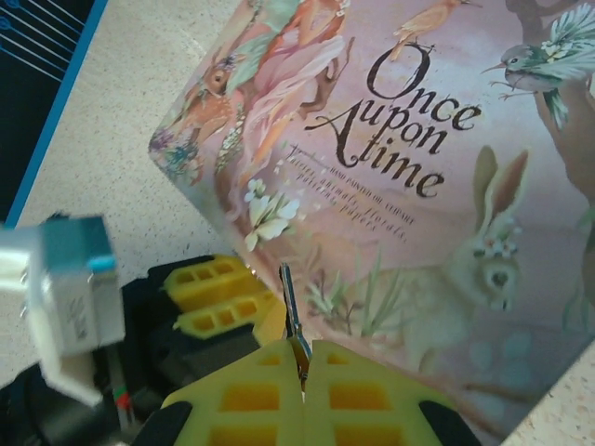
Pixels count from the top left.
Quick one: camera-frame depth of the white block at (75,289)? Approx. 12.6 centimeters
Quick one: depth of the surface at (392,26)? Approx. 16.3 centimeters
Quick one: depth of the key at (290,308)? Approx. 10.3 centimeters
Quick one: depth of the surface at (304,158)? Approx. 17.1 centimeters
